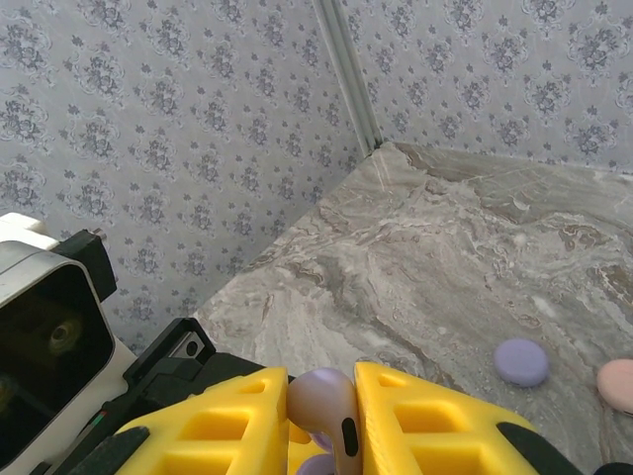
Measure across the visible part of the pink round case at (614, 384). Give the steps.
Actual span ≈ 4.1 cm
Edges: (614, 360), (614, 409)
Span in pixels = 409 - 360 = 49 px
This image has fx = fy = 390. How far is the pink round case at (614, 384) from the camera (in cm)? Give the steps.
Depth = focal length · actual span / span in pixels = 390 · 4.1 / 49 = 32.6 cm
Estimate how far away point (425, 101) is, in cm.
71.7
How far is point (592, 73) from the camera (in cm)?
49.6
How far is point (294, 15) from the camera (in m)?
0.685
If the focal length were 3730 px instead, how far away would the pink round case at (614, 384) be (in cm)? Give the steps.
Depth = focal length · actual span / span in pixels = 3730 · 4.1 / 49 = 312.1 cm
